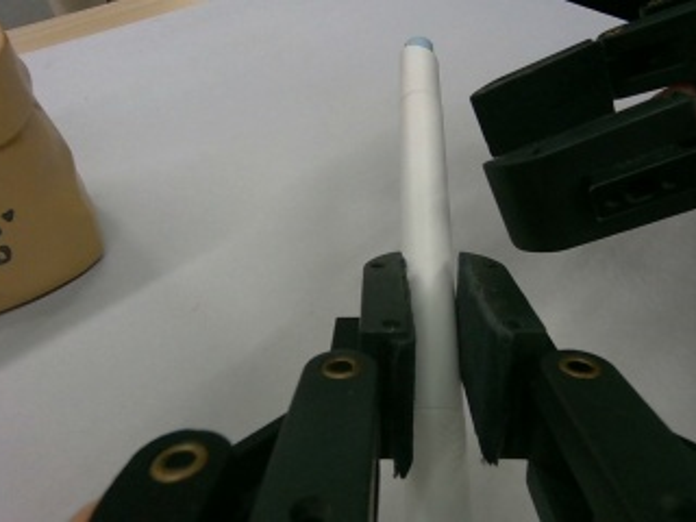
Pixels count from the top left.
Q: How far does the point at (510, 401) lie from the point of view of this shot in inches? Tell me briefly.
A: It's 2.8 in away.
Q: Determine whether the point at (479, 240) is located at a distance greater than 10 in from the camera.
A: no
Q: Need the camera-distance difference: the point at (251, 118) minus the point at (675, 379). Answer in inches. Tell me briefly.
A: Around 4.2 in deeper.
Q: Check if the point at (636, 307) is closer to camera than the point at (266, 101).
A: yes
Q: Compute the depth of the point at (634, 201) in camera coordinates. Answer in inches. Tell me briefly.
A: 3.5 in.
Q: Estimate the distance that separates the point at (634, 201) and the point at (266, 101). Answer in inches. Tell me briefly.
A: Roughly 8.7 in in a straight line.
